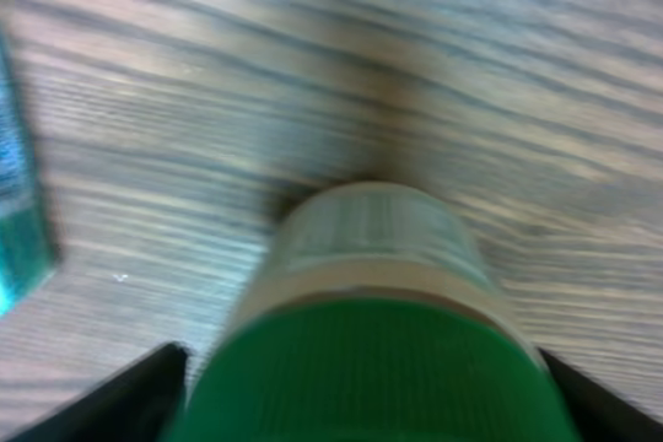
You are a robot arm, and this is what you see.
Fingertips: closer than 6.1 inches to the small teal pack at (x=15, y=253)?

yes

The green ribbed lid at (x=350, y=368) closer than 4 inches to the fingertips?

yes

